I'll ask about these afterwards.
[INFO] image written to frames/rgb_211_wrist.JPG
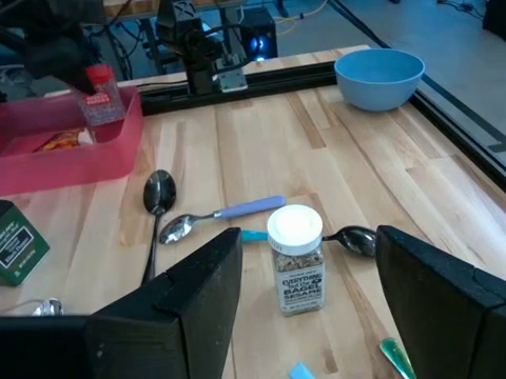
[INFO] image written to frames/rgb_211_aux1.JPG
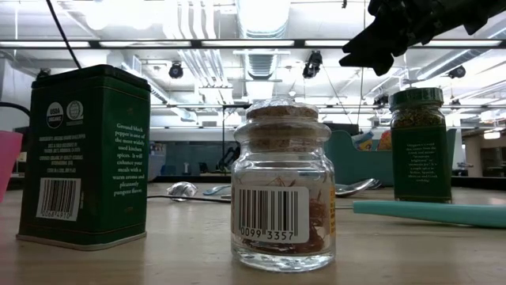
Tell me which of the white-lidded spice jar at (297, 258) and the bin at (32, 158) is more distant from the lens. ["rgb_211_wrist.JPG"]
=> The bin.
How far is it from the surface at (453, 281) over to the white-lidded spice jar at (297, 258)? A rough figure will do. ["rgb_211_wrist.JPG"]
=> Around 0.21 m.
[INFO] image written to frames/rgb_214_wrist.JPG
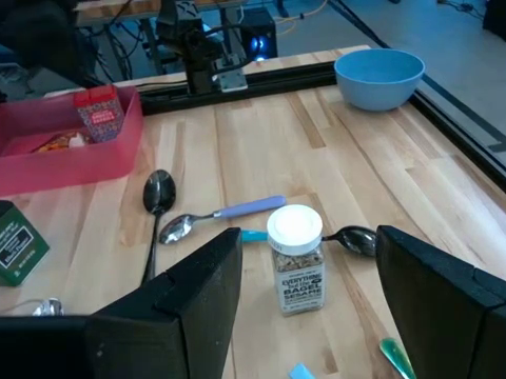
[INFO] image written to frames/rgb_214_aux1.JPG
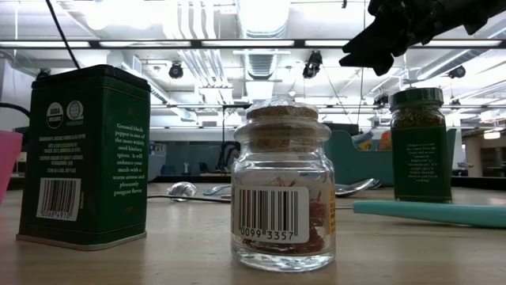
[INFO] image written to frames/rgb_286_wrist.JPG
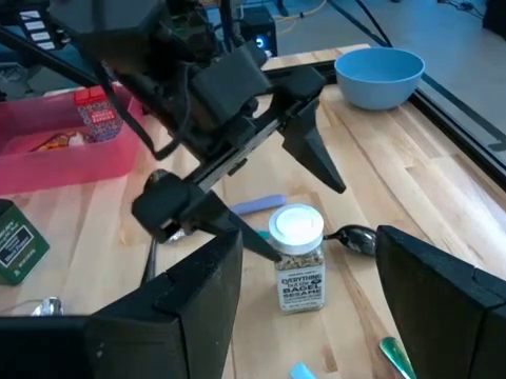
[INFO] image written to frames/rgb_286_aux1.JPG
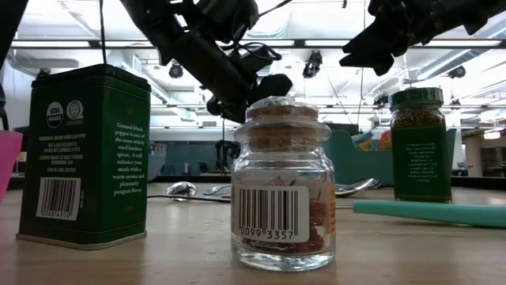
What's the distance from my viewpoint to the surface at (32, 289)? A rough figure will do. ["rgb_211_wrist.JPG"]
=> Depth: 0.40 m.
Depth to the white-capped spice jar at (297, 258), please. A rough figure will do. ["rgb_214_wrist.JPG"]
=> 0.27 m from the camera.
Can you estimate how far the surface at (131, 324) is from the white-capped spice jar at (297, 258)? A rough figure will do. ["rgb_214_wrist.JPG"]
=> roughly 0.24 m
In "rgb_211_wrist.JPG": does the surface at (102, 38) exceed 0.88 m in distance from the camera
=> Yep.
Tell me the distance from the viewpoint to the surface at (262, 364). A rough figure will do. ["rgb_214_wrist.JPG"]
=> Looks like 0.30 m.
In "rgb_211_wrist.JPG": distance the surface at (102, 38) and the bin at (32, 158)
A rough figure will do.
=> They're about 1.34 m apart.
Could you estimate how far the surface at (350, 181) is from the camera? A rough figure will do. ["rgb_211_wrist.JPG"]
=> That's 0.46 m.
